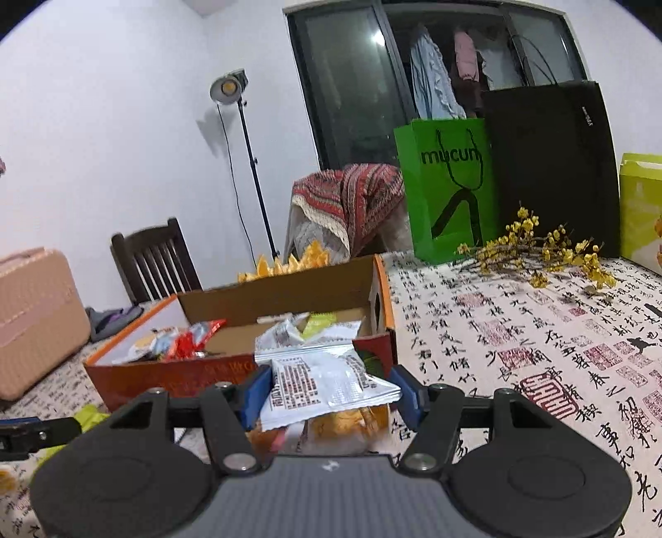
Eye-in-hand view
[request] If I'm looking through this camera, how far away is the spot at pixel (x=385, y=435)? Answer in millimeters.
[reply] 205 millimeters.
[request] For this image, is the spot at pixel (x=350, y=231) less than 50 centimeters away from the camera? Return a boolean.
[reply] False
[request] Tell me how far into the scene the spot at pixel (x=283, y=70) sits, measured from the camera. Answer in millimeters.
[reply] 1574 millimeters.
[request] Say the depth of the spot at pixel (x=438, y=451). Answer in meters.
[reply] 0.060 meters.
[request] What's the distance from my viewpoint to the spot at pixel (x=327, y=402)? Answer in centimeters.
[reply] 11.8 centimeters.
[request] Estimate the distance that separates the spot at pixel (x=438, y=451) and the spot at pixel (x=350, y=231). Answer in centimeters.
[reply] 109.5 centimeters.
